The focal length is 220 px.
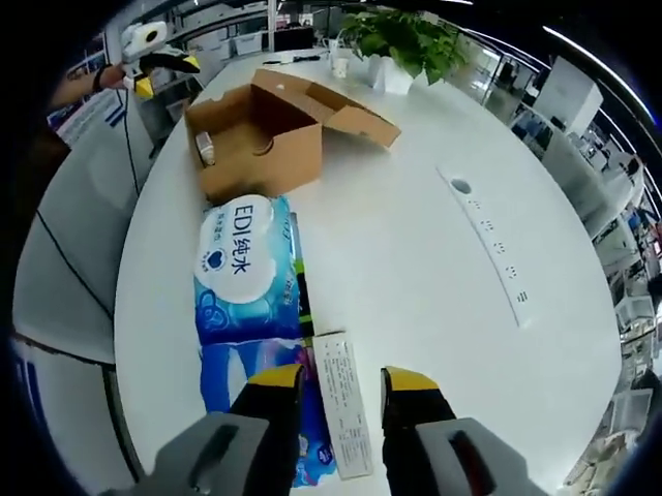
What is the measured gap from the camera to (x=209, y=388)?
4.87 inches

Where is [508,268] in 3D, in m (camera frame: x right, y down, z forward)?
(0.252, 0.002, 0.260)

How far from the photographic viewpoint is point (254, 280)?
6.07 inches

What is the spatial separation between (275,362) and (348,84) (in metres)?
0.75

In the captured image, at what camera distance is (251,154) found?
196mm

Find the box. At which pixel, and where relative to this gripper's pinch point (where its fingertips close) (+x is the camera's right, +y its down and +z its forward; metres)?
[264,125], offset (-0.165, -0.336, 0.219)

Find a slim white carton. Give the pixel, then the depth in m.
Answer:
(342, 419), 0.122 m

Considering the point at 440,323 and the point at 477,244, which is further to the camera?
the point at 477,244

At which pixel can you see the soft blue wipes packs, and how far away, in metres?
(245, 270), 0.157 metres

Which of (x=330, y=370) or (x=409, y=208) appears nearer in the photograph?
(x=330, y=370)

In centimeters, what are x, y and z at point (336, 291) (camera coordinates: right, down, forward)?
(-0.5, 2.6, 22.7)

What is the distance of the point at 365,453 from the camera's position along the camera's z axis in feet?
0.37

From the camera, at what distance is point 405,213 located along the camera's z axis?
281mm

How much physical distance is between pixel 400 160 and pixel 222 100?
1.255 ft

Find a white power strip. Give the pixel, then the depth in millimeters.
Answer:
[495,249], 272 millimeters

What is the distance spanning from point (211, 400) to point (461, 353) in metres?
0.25

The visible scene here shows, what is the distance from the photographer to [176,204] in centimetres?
26.7

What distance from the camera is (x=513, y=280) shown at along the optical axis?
25.2 cm

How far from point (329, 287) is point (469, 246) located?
202 millimetres

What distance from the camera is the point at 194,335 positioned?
0.19 metres
